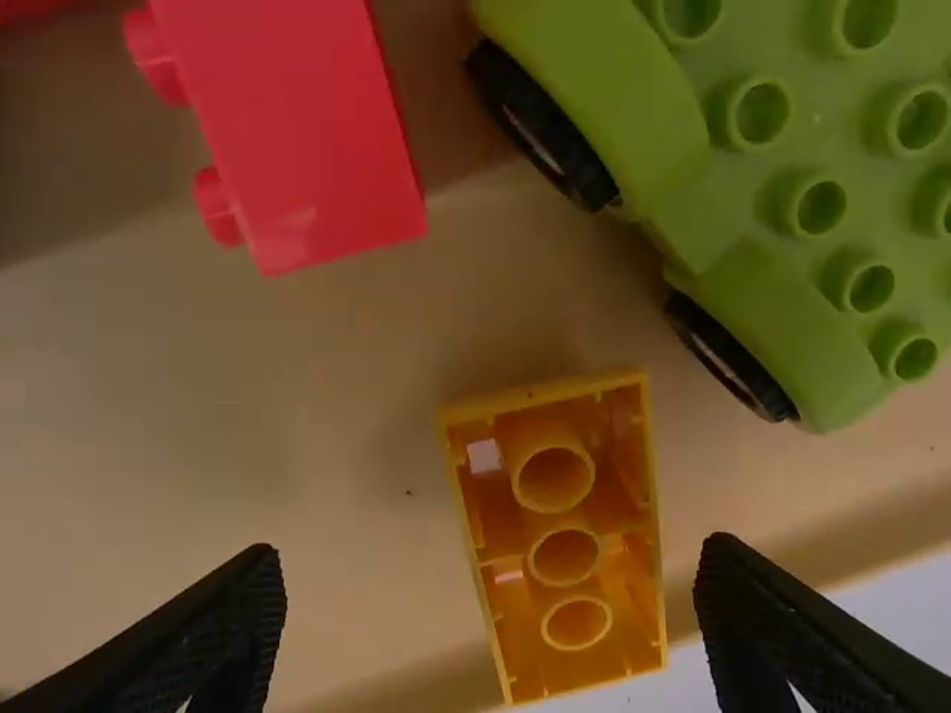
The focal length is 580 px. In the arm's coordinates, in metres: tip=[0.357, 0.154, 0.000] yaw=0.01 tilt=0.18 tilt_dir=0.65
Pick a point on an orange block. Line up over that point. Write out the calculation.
Orange block: pixel (565, 551)
Going straight down, the gripper lands at: (489, 564)
Offset right in the picture ≈ 0.014 m
Offset up in the picture ≈ -0.002 m
Picture right, in the arm's axes = (cos(yaw), sin(yaw)) = (cos(0.01), sin(0.01)) = (1.000, 0.010)
Picture up, in the arm's axes = (-sin(yaw), cos(yaw)) = (-0.010, 1.000)
Move = offset right × picture right + offset up × picture up = 0.014 × (1.000, 0.010) + (-0.002) × (-0.010, 1.000) = (0.014, -0.002) m
Target = tip + move = (0.357, 0.154) + (0.014, -0.002) = (0.371, 0.152) m
Distance to move = √(0.014² + (-0.002)²) = 0.014 m
Lined up before moving (within 0.02 m)? 0.014 < 0.02, so yes
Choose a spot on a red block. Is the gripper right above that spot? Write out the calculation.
Red block: pixel (305, 125)
Going straight down, the gripper lands at: (489, 564)
Offset right in the picture ≈ -0.020 m
Offset up in the picture ≈ 0.067 m
Picture right, in the arm's axes = (cos(yaw), sin(yaw)) = (cos(0.01), sin(0.01)) = (1.000, 0.010)
Picture up, in the arm's axes = (-sin(yaw), cos(yaw)) = (-0.010, 1.000)
Move = offset right × picture right + offset up × picture up = -0.020 × (1.000, 0.010) + 0.067 × (-0.010, 1.000) = (-0.021, 0.067) m
Target = tip + move = (0.357, 0.154) + (-0.021, 0.067) = (0.336, 0.221) m
Distance to move = √((-0.021)² + 0.067²) = 0.070 m
Lined up (within 0.02 m)? 0.070 ≥ 0.02, so no
